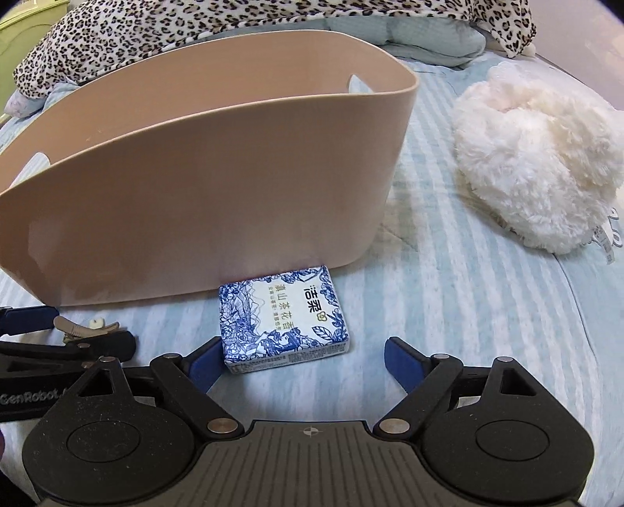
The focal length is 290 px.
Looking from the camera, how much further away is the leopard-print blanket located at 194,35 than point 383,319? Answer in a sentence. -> My estimate is 30.8 centimeters.
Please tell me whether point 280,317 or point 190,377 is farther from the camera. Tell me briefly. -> Point 280,317, I'd say.
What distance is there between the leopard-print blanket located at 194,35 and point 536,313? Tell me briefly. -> About 79.8 centimeters, straight-line.
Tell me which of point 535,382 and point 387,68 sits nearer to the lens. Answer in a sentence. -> It's point 535,382.
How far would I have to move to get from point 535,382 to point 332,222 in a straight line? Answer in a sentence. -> They're about 11.0 centimeters apart.
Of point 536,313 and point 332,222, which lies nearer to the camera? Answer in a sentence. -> That would be point 332,222.
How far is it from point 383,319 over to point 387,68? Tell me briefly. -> Best guess: 14.7 centimeters.
